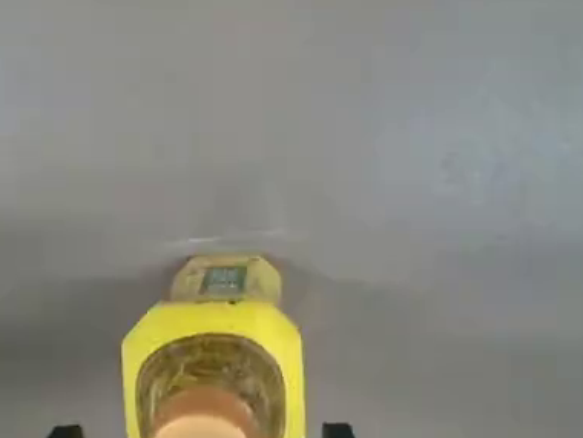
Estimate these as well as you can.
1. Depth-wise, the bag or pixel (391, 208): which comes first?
I can't spot any bag.
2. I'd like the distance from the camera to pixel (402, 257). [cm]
The camera is 36.0 cm from pixel (402, 257).
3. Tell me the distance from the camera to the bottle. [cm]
It's 17.8 cm away.
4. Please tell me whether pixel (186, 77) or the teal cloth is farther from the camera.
I don't see the teal cloth anywhere in the frame.
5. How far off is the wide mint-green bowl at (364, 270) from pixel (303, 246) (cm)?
I can't spot any wide mint-green bowl.
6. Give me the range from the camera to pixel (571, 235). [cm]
36.8 cm, roughly.
